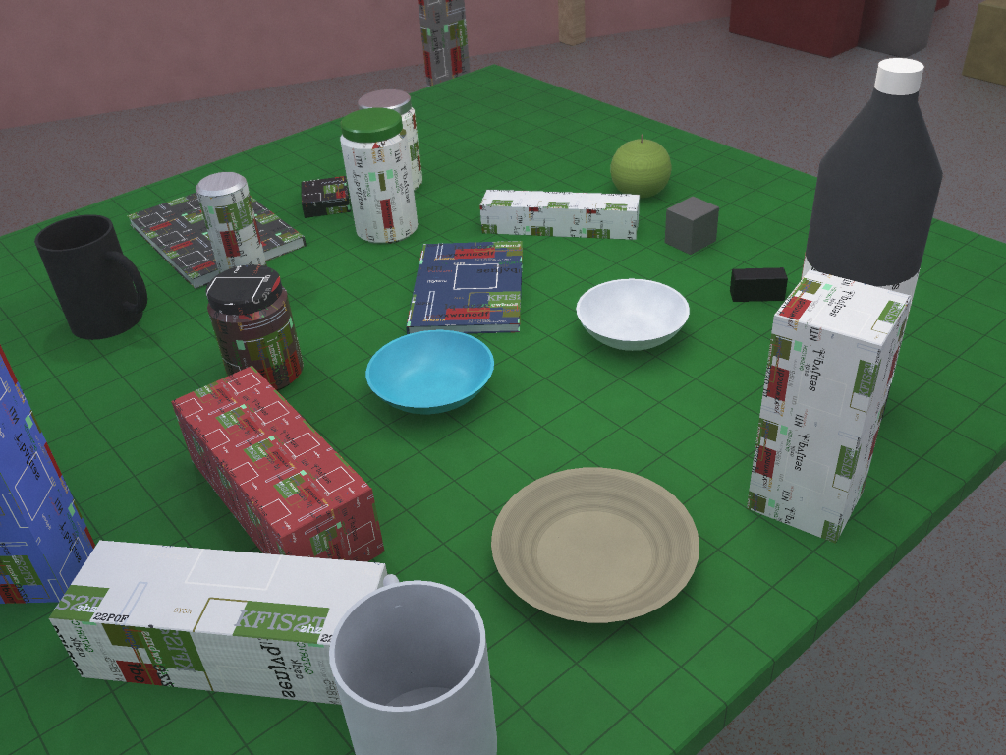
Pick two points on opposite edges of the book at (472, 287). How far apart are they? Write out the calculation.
Physical size ≈ 11.8 cm
Edge pixels: (414, 288), (521, 287)
Size in the image = √((521 - 414)² + (288 - 287)²) = 107 px
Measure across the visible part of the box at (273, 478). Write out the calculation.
Physical size ≈ 9.7 cm
Edge pixels: (232, 511), (324, 440)
Size in the image = √((324 - 232)² + (511 - 440)²) = 116 px
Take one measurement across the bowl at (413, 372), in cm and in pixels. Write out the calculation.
Physical size ≈ 11.8 cm
Edge pixels: (366, 372), (491, 372)
Size in the image = 491 - 366 = 125 px
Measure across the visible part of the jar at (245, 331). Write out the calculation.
Physical size ≈ 7.2 cm
Edge pixels: (216, 338), (292, 320)
Size in the image = √((292 - 216)² + (338 - 320)²) = 78 px
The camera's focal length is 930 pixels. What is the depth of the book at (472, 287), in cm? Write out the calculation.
Depth = focal length · physical size / size in the image = 930 · 11.8 / 107 = 102.6 cm
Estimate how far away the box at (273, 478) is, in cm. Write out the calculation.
Depth = focal length · physical size / size in the image = 930 · 9.7 / 116 = 77.8 cm
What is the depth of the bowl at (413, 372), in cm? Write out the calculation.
Depth = focal length · physical size / size in the image = 930 · 11.8 / 125 = 87.8 cm
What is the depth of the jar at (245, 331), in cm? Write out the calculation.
Depth = focal length · physical size / size in the image = 930 · 7.2 / 78 = 85.8 cm
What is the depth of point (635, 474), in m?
0.764
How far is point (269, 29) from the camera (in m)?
3.352
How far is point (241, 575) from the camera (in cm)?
64.0
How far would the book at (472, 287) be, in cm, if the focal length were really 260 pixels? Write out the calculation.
Depth = focal length · physical size / size in the image = 260 · 11.8 / 107 = 28.7 cm
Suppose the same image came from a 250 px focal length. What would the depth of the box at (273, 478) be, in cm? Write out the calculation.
Depth = focal length · physical size / size in the image = 250 · 9.7 / 116 = 20.9 cm
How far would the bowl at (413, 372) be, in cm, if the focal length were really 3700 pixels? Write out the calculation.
Depth = focal length · physical size / size in the image = 3700 · 11.8 / 125 = 349.3 cm
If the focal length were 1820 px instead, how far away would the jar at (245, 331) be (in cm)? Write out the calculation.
Depth = focal length · physical size / size in the image = 1820 · 7.2 / 78 = 168.0 cm
